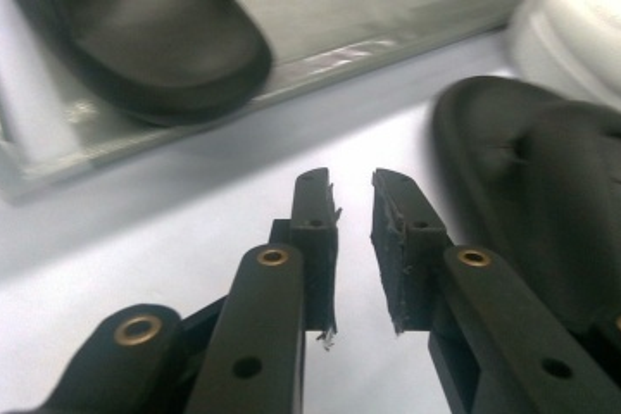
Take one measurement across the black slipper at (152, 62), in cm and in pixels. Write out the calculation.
True span ≈ 9.2 cm
Endpoints: (68, 62), (269, 62)
Span in the image = 269 - 68 = 201 px
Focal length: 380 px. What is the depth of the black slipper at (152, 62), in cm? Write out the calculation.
Depth = focal length · true span / span in the image = 380 · 9.2 / 201 = 17.4 cm
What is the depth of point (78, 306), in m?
0.138
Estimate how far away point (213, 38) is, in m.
0.185
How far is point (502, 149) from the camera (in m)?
0.187
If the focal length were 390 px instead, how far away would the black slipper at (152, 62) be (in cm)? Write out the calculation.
Depth = focal length · true span / span in the image = 390 · 9.2 / 201 = 17.9 cm
